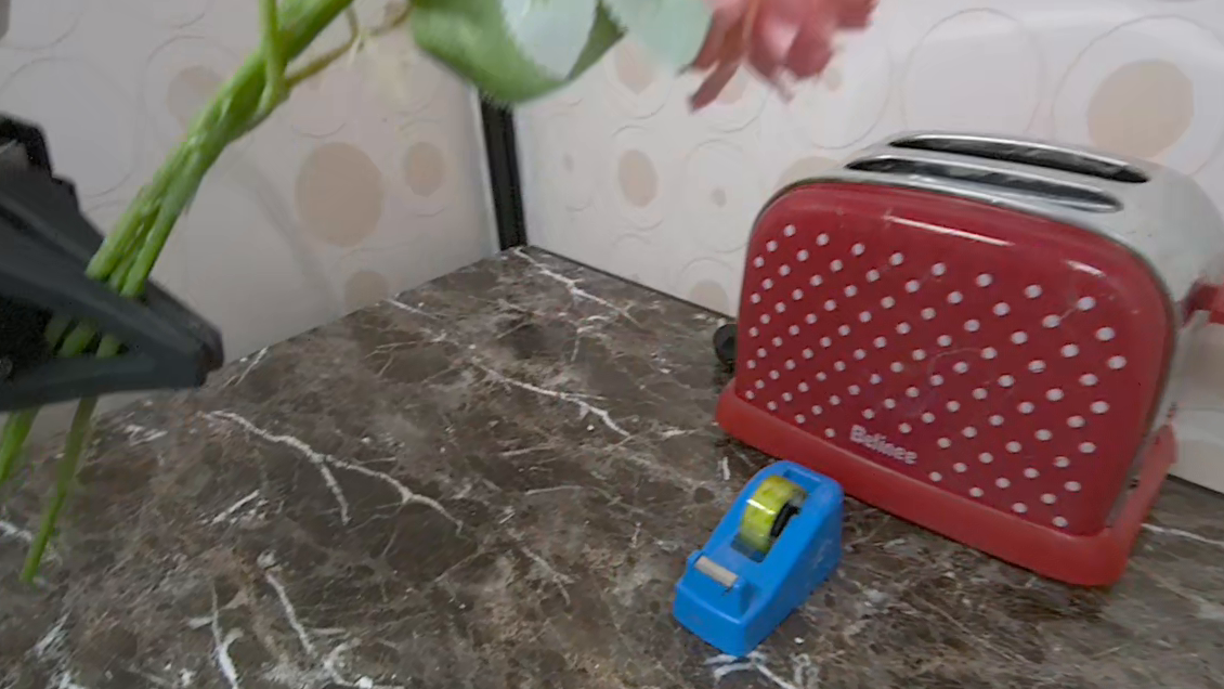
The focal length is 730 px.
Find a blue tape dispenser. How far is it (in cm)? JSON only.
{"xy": [772, 550], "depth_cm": 42.2}
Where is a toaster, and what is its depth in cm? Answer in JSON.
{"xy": [982, 288], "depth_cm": 38.7}
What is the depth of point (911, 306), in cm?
41.6
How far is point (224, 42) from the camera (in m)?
0.688
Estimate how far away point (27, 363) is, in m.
0.244
